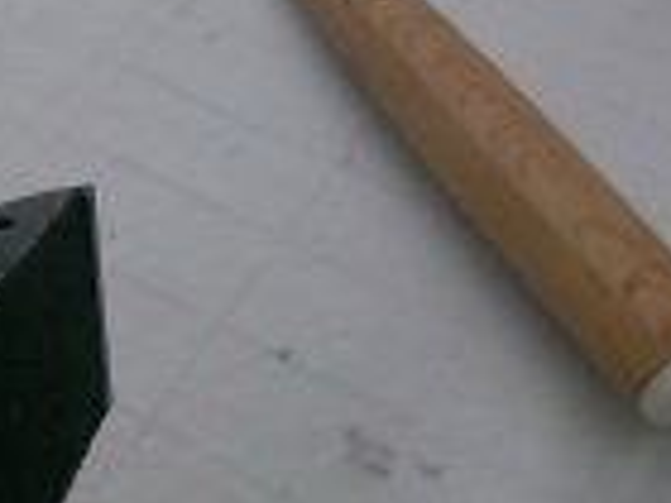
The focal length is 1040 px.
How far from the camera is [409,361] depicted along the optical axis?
0.165 metres

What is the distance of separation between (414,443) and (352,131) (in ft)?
0.209

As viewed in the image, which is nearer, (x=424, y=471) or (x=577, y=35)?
(x=424, y=471)

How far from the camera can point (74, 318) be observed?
97 mm

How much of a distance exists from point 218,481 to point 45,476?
6.5 centimetres

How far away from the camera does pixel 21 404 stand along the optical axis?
0.282ft

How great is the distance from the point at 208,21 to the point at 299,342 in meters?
0.078

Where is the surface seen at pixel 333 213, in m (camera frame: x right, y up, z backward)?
(0.000, 0.007, -0.182)

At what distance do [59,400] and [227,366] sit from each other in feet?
0.233

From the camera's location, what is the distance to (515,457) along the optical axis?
0.156m

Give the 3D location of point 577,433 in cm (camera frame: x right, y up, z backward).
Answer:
(3.7, -2.8, -15.9)

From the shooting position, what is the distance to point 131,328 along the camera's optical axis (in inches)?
6.59

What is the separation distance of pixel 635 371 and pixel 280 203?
6.8 centimetres

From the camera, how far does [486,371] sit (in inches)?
6.47

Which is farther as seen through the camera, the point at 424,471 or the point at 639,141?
the point at 639,141

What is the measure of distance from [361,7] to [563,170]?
54 mm

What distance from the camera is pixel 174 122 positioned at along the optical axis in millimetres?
194

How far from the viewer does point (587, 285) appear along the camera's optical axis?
154 millimetres

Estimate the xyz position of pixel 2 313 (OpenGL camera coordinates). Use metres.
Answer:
(-0.026, -0.005, -0.082)

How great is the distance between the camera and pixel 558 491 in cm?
15.3
